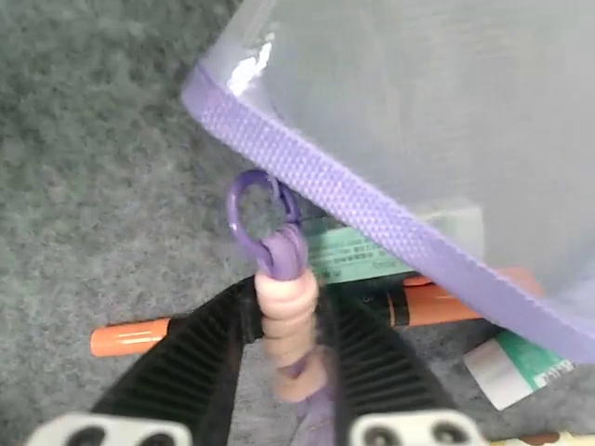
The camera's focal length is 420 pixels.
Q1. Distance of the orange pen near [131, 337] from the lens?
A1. 13.2 cm

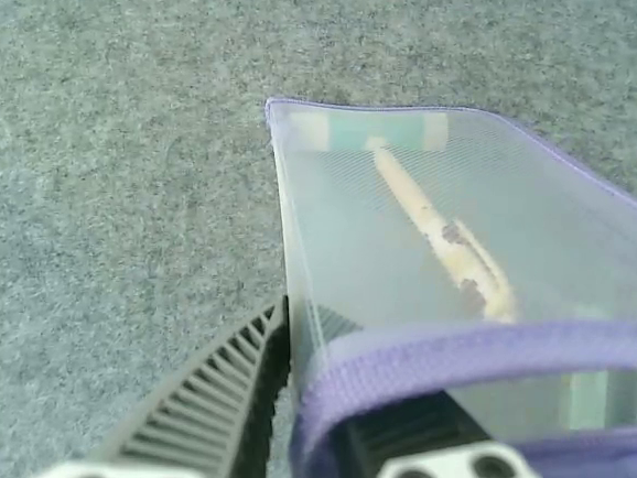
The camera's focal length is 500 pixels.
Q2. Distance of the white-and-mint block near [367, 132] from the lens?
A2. 26.6 cm

